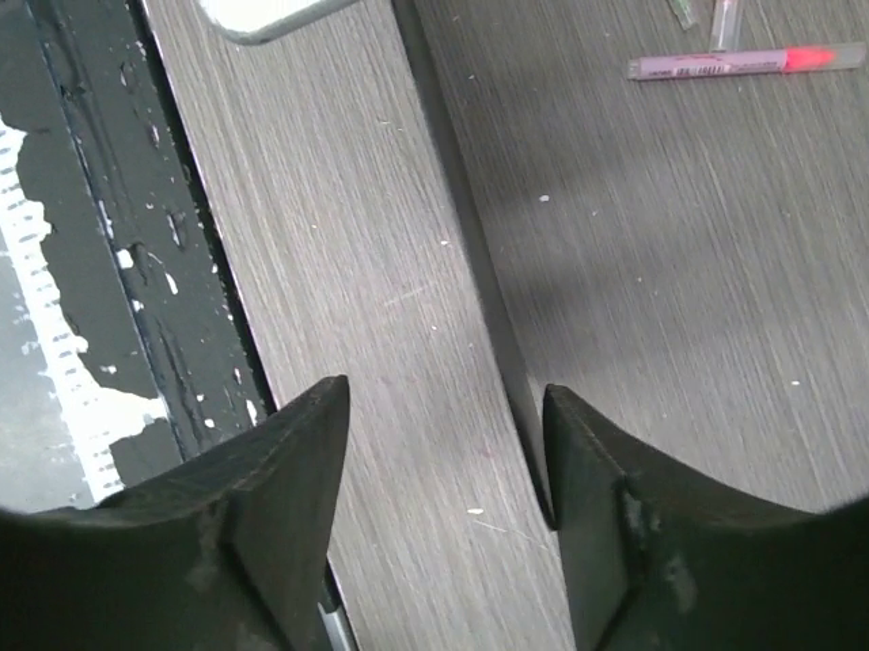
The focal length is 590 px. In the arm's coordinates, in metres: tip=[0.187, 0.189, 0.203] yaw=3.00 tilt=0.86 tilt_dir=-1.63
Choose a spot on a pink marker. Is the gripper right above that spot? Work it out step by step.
Pink marker: at (816, 57)
Spot straight below the gripper: (479, 348)
Error right in the image ≈ 0.178 m
Error up in the image ≈ 0.158 m
Image right, in the arm's axes = (cos(yaw), sin(yaw)) = (cos(3.00), sin(3.00)) = (-0.990, 0.141)
Image up, in the arm's axes = (-sin(yaw), cos(yaw)) = (-0.141, -0.990)
Move = error right · image right + error up · image up = 0.178 · (-0.990, 0.141) + 0.158 · (-0.141, -0.990) = (-0.198, -0.131) m
Target = tip + move = (0.187, 0.189) + (-0.198, -0.131) = (-0.011, 0.058) m
Distance to move = √((-0.198)² + (-0.131)²) = 0.237 m
Lined up (within 0.02 m)? 0.237 ≥ 0.02, so no
